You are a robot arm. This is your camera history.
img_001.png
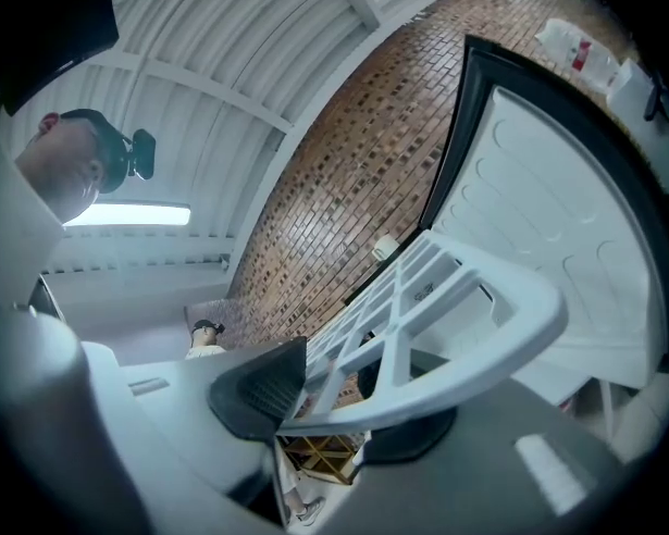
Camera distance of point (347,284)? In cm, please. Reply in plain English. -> Estimated at 102 cm.
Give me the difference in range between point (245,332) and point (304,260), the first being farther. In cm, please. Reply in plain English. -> by 66 cm
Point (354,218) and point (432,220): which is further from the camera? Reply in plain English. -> Point (354,218).
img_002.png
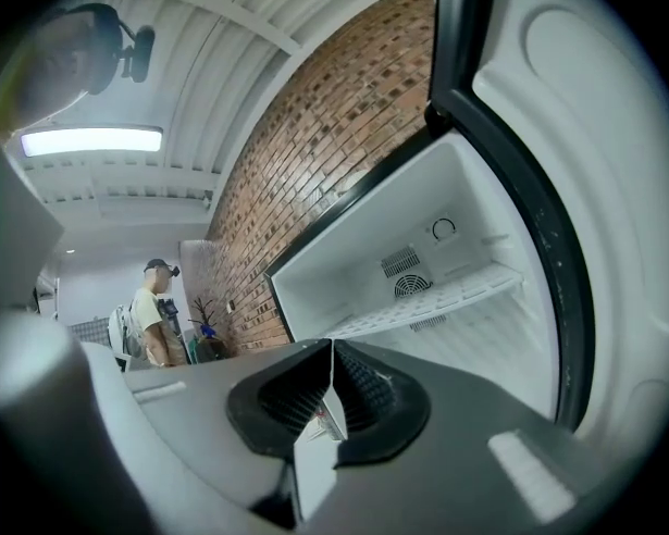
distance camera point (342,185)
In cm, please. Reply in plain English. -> Looks like 59 cm.
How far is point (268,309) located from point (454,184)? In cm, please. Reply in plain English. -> Roughly 111 cm.
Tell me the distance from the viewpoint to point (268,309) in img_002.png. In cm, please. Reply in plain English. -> Estimated at 103 cm.
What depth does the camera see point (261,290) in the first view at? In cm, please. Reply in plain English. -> About 155 cm.
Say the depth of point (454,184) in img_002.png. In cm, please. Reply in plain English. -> It's about 18 cm away.
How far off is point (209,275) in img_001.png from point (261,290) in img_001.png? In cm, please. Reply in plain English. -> roughly 99 cm
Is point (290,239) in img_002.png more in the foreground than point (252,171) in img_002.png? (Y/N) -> Y
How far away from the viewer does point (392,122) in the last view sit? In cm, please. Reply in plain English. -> Depth: 43 cm.
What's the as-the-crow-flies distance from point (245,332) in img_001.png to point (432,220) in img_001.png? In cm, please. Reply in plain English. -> About 224 cm, straight-line.
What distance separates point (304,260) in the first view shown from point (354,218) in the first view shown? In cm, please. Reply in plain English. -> Just about 49 cm.
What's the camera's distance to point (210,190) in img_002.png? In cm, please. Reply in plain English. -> Roughly 154 cm from the viewpoint.
